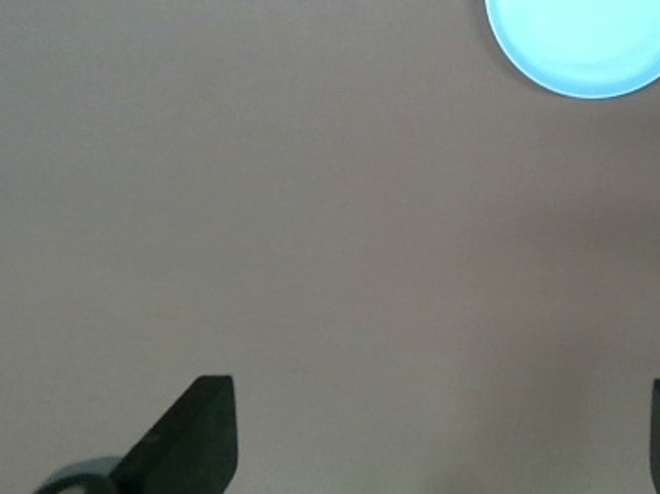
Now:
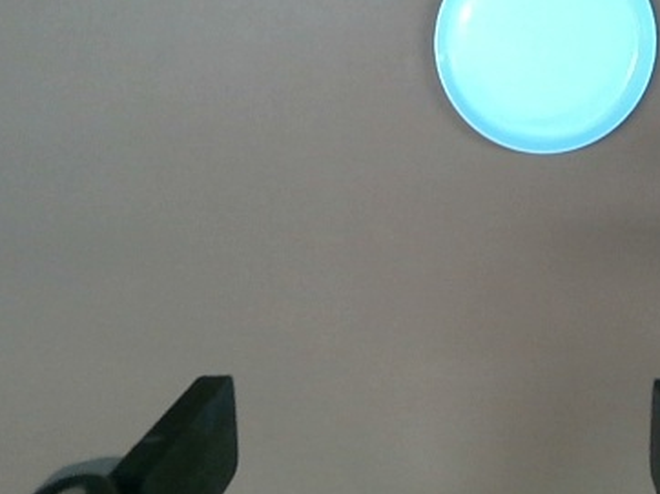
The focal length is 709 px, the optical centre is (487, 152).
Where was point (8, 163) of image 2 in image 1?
[43, 70]
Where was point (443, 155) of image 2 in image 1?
[484, 93]
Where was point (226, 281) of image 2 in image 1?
[257, 204]
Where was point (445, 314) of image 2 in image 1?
[473, 250]
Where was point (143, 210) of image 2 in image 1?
[177, 127]
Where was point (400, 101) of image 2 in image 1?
[444, 35]
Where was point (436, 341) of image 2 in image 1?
[461, 276]
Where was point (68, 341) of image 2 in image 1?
[95, 253]
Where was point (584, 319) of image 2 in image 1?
[608, 265]
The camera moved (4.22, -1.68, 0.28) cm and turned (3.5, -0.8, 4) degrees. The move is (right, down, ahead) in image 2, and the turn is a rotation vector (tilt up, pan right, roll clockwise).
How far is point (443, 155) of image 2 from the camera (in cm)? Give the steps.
Match in image 1: (484, 93)
Lens distortion: small
With the camera's turn undone = (484, 93) rotated by (-3.5, 0.8, -4) degrees = (491, 136)
Disparity in x = 491 - 443 = 48 px
Pixels from centre = 491 - 487 = 4 px
Depth = (focal length * move right - pixels from centre * move ahead) / disparity = (709 * 4.22 - 4 * 0.28) / 48 = (2991.98 - 1.12) / 48 = 2990.86 / 48 = 62.3 cm
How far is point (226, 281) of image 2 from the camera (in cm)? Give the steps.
Match in image 1: (257, 204)
Lens distortion: small
With the camera's turn undone = (257, 204) rotated by (-3.5, 0.8, -4) degrees = (272, 263)
Disparity in x = 272 - 226 = 46 px
Pixels from centre = 272 - 487 = -215 px
Depth = (focal length * move right - pixels from centre * move ahead) / disparity = (709 * 4.22 - (-215) * 0.28) / 46 = (2991.98 - (-60.2)) / 46 = 3052.18 / 46 = 66.4 cm
